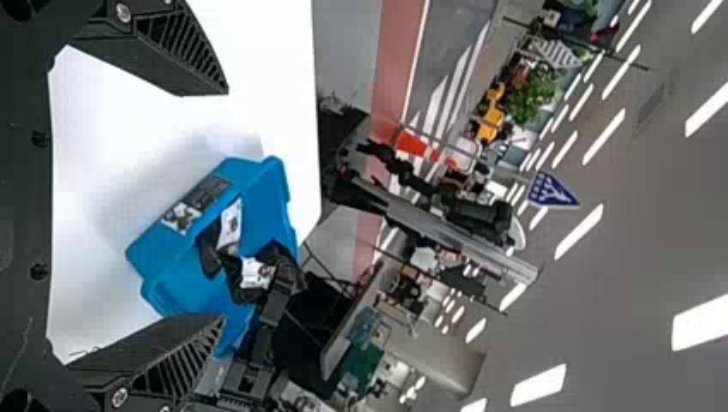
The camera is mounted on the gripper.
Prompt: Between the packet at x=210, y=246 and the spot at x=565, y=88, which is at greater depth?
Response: It would be the spot at x=565, y=88.

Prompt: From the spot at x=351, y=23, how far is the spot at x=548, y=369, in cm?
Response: That's roughly 419.1 centimetres.

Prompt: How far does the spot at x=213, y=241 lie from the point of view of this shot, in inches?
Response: 20.3 inches.

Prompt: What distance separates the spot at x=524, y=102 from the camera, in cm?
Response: That's 1062.8 centimetres.

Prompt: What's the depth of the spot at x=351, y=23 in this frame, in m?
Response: It's 2.182 metres away.

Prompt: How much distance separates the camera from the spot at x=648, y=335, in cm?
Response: Depth: 285.1 centimetres.

